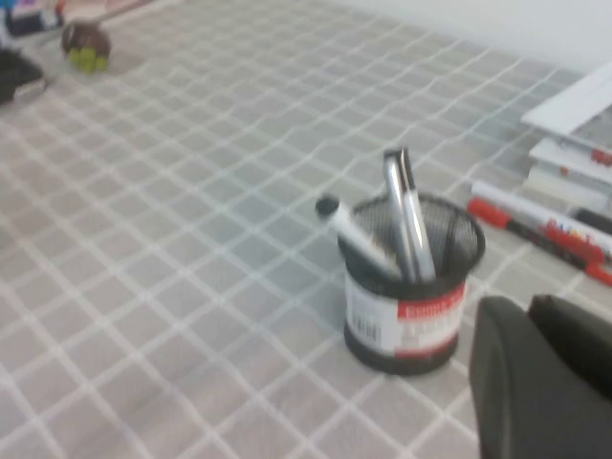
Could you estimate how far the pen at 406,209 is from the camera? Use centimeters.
around 35.3 centimeters
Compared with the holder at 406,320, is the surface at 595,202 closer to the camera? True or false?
false
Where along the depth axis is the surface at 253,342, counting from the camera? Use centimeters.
around 41.5 centimeters
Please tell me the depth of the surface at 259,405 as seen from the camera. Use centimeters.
around 37.5 centimeters
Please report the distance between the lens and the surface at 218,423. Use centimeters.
around 36.8 centimeters
